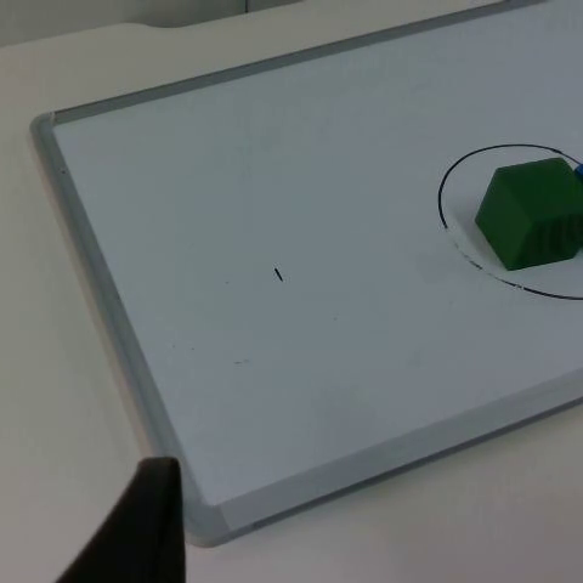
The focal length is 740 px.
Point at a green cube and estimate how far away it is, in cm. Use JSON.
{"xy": [533, 216], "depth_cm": 47.5}
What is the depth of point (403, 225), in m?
0.540
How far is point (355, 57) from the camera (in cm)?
67.9
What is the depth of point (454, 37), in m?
0.696
